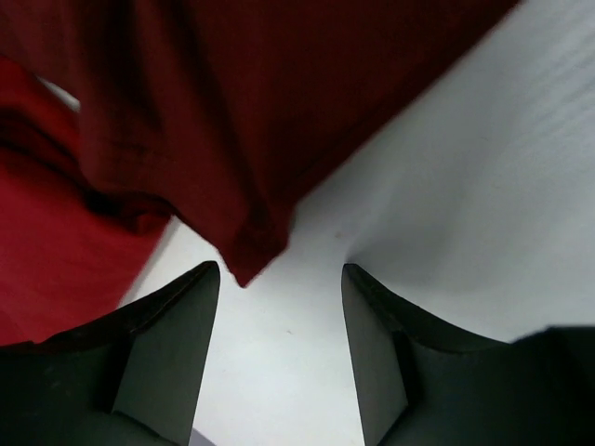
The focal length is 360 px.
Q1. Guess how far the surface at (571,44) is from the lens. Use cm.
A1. The depth is 8.3 centimeters.

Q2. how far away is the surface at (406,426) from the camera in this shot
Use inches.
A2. Somewhere near 2.8 inches.

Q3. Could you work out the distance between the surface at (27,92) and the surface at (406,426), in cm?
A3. 18.2 centimeters

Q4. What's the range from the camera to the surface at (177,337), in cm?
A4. About 9.9 centimeters.

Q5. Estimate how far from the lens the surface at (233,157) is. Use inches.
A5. 5.1 inches.

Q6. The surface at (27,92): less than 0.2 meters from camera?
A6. Yes.

